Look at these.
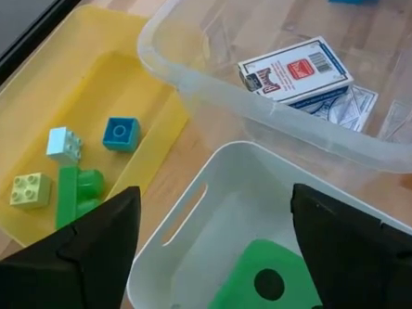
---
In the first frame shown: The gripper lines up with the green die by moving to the right.
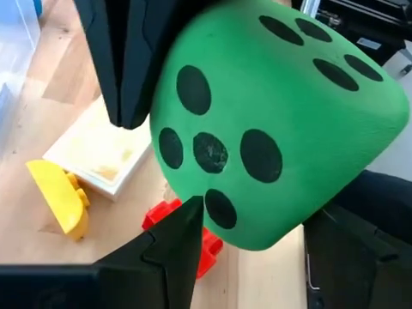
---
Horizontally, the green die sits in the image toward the right.
